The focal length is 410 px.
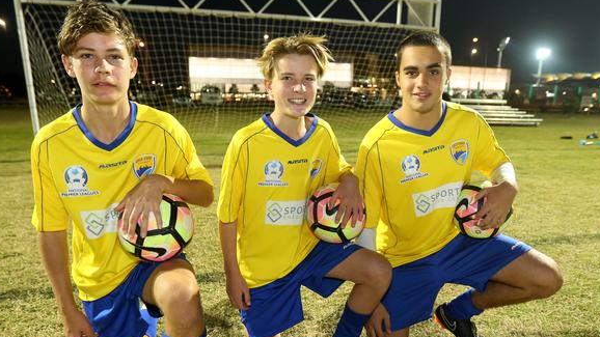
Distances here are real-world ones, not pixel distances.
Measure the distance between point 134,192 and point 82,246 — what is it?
502mm

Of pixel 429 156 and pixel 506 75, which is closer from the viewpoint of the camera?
pixel 429 156

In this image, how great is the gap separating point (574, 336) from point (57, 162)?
3.03 meters

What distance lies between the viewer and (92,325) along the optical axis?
6.70 ft

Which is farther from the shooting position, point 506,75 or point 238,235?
point 506,75

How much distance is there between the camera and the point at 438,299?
2978mm

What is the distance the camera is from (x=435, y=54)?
239 centimetres

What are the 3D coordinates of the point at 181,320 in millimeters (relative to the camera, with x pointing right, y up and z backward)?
(-532, -683, -1803)

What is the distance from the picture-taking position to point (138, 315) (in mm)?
2061

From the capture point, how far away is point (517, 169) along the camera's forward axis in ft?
25.4

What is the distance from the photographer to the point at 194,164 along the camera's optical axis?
2.23 metres

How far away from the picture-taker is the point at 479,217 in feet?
7.54

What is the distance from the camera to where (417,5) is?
950 centimetres

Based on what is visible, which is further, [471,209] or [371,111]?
[371,111]

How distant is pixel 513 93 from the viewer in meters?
38.1

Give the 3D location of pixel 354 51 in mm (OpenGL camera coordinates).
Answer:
(1431, 3082, -10828)

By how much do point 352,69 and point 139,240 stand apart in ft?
43.4

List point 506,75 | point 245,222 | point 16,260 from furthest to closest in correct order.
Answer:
1. point 506,75
2. point 16,260
3. point 245,222

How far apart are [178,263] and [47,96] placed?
25.4 ft

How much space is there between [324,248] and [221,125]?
1408cm

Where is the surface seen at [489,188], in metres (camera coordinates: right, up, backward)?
(1.08, -0.11, -2.35)

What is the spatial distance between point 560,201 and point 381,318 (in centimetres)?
430

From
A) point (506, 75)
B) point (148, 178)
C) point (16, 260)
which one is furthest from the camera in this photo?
point (506, 75)
